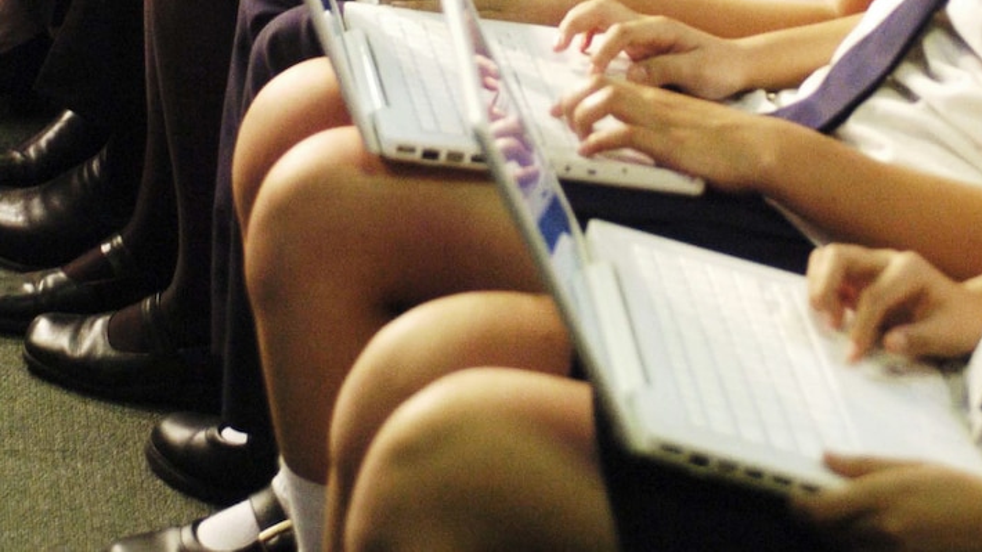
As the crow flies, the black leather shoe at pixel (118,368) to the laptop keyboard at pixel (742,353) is 81 cm.
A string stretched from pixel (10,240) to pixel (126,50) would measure 23 cm.
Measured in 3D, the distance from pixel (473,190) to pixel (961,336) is 36 cm.
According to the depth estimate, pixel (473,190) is 132 cm from the camera.
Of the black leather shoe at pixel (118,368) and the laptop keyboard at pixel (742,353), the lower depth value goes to the laptop keyboard.
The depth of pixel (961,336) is 122 cm.
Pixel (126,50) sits 195 cm from the camera.
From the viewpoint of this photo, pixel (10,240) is 193 cm away.
